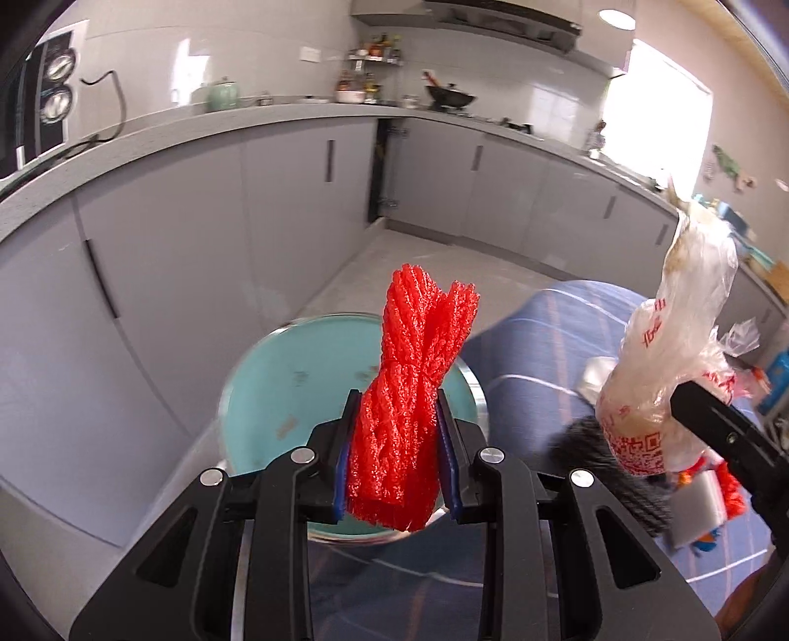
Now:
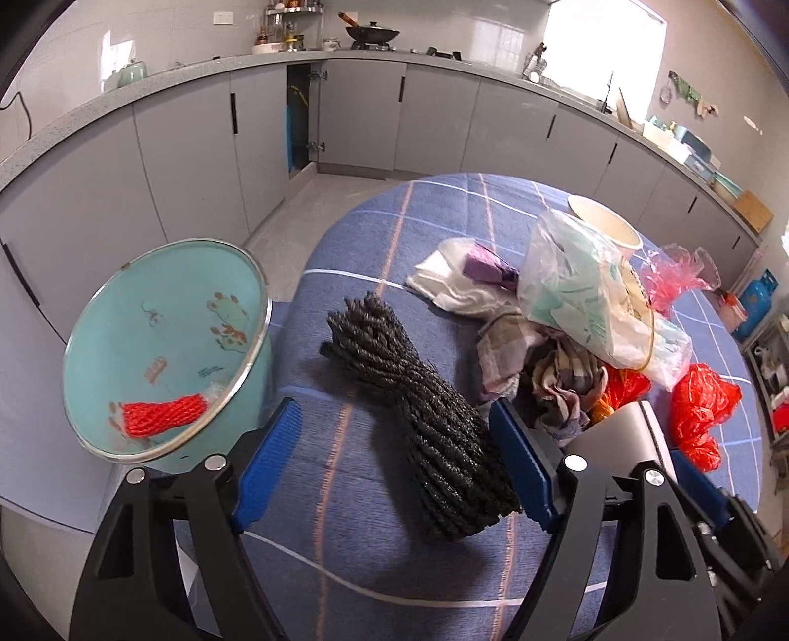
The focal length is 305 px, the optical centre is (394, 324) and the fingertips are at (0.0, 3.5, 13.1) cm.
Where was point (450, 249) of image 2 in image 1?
[600, 365]
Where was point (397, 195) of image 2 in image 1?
[544, 305]
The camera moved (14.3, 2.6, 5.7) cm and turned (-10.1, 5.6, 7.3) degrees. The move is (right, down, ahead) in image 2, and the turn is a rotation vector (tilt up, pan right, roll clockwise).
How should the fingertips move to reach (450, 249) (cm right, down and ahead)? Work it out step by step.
In image 1: (600, 365)
Lens distortion: too large to triangulate
Depth by eye: about 22.4 cm
Right of the camera: about 4.3 cm
Down from the camera: about -5.7 cm
From the fingertips = (right, down, depth) - fingertips = (4.3, -5.7, 22.4) - (0.0, 3.5, 13.1) = (4.3, -9.2, 9.3) cm
Between the fingers? no
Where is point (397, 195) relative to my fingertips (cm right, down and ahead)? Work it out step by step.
In image 1: (544, 305)
Lens distortion: too large to triangulate
Depth by eye: about 29.7 cm
Right of the camera: about 0.2 cm
Down from the camera: about -13.4 cm
From the fingertips = (right, down, depth) - fingertips = (0.2, -13.4, 29.7) - (0.0, 3.5, 13.1) = (0.2, -16.9, 16.6) cm
Between the fingers? no
